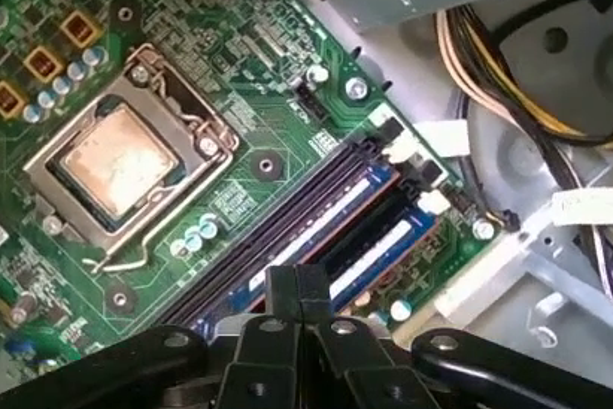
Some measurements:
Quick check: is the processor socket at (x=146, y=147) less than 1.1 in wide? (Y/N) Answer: N
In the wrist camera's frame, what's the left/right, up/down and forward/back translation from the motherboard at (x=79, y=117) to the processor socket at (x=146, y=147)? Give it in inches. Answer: 1.0 right; 0.4 down; 0.0 back
